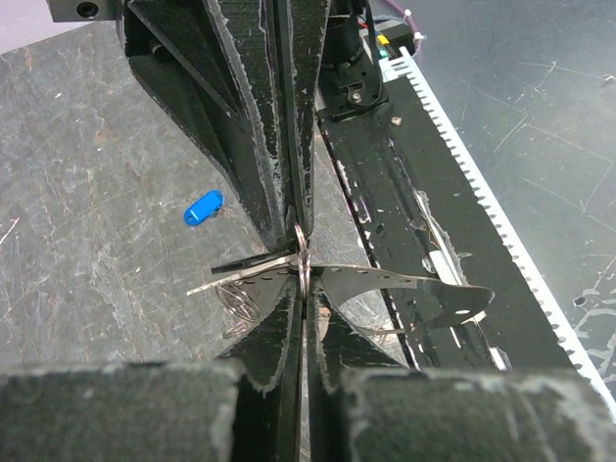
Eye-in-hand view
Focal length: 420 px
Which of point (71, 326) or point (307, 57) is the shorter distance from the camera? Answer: point (307, 57)
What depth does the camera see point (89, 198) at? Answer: roughly 0.490 metres
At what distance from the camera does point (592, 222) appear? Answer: roughly 0.368 metres
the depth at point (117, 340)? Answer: roughly 0.399 metres
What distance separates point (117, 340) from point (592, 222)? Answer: roughly 0.447 metres
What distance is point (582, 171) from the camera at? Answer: roughly 0.393 metres
